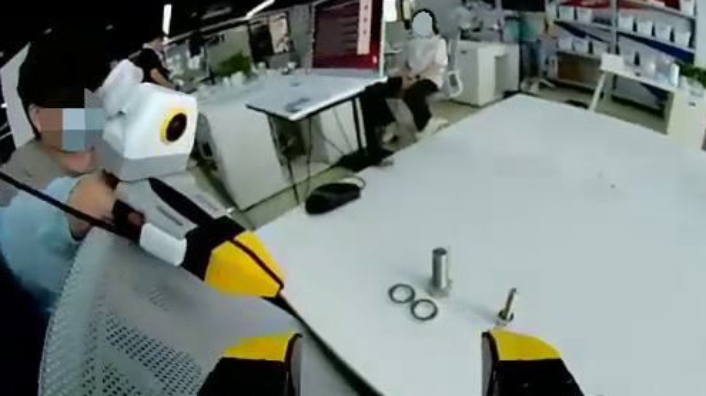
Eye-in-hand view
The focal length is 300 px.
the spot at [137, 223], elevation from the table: 24.3 cm
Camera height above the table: 30.9 cm
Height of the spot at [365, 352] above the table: 0.0 cm
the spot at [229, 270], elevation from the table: 20.0 cm
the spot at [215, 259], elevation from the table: 20.9 cm
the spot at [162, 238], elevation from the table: 23.2 cm
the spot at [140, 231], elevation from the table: 23.9 cm
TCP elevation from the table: 19.3 cm
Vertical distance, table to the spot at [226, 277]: 19.6 cm
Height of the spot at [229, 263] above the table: 20.4 cm
